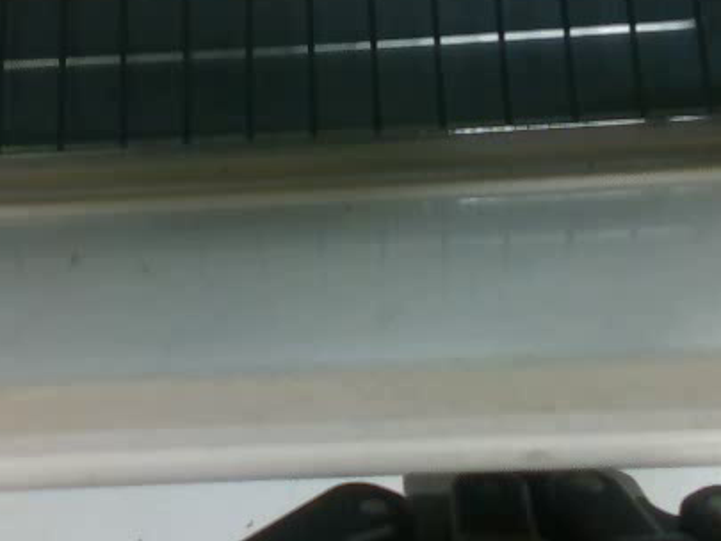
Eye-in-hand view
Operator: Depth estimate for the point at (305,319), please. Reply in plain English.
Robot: I'd estimate 40.5 cm.
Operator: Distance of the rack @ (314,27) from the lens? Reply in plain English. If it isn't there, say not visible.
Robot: Somewhere near 40.9 cm.
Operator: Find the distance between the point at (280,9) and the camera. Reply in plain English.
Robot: I'd estimate 41.1 cm.
